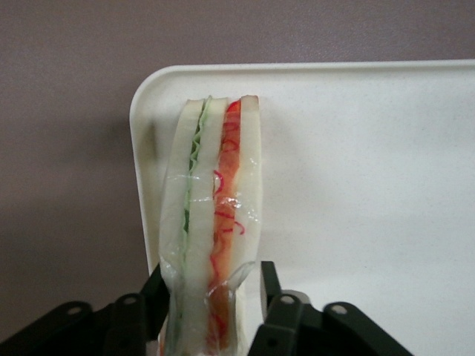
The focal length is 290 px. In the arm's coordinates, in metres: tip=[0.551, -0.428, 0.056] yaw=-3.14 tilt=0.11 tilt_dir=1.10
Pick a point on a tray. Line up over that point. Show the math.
Tray: at (368, 142)
Going straight down, the gripper lands at: (218, 273)
Offset right in the picture ≈ 0.098 m
Offset up in the picture ≈ 0.067 m
Picture right, in the arm's axes = (cos(yaw), sin(yaw)) = (cos(-3.14), sin(-3.14)) = (-1.000, -0.002)
Picture up, in the arm's axes = (-sin(yaw), cos(yaw)) = (0.002, -1.000)
Move = offset right * picture right + offset up * picture up = 0.098 * (-1.000, -0.002) + 0.067 * (0.002, -1.000) = (-0.098, -0.067) m
New position = tip + move = (0.551, -0.428) + (-0.098, -0.067) = (0.453, -0.495) m
Length of the move = sqrt((-0.098)^2 + (-0.067)^2) = 0.119 m
Lined up to begin with (within 0.02 m)? 0.119 >= 0.02, so no
